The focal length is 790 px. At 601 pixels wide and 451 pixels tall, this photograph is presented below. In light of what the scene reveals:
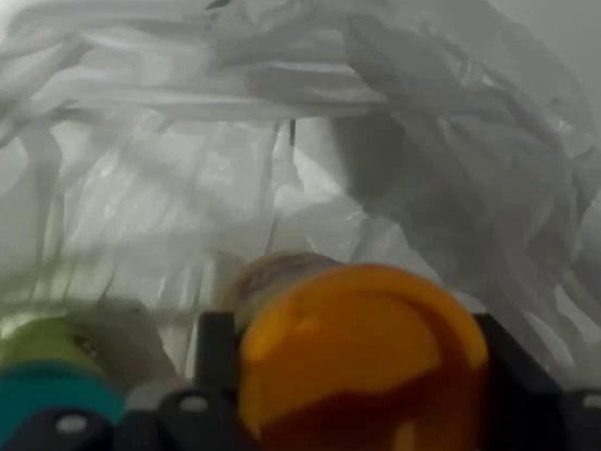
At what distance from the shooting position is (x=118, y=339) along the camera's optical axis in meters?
0.248

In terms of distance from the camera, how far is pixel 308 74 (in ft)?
0.619

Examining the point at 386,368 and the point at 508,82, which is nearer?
the point at 386,368

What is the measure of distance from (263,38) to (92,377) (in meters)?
0.097

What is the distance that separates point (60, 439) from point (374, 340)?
0.067 meters

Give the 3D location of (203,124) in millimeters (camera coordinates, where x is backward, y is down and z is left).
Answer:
(-239, -31, 30)

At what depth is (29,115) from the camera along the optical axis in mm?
206

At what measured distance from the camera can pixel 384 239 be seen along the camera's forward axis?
26.3 cm

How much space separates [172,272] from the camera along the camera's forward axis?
0.248 m

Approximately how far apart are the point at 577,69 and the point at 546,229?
0.244 feet

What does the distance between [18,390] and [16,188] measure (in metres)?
0.058

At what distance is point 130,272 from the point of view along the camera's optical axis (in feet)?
0.804

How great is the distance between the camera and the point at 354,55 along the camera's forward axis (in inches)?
7.36

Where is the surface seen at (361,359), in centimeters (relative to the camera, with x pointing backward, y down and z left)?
(-15.3, 2.6, -1.1)

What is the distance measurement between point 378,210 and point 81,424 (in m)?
0.162

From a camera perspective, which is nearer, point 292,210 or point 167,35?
point 167,35

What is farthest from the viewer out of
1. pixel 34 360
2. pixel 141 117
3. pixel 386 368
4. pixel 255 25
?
pixel 141 117

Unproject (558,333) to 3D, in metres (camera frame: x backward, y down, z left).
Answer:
(-0.266, 0.035, -0.082)

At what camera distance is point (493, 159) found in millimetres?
201

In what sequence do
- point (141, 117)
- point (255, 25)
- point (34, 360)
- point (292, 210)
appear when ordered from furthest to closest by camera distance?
point (292, 210) > point (141, 117) > point (34, 360) > point (255, 25)

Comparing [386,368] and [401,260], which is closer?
[386,368]

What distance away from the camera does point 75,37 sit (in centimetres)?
18.8
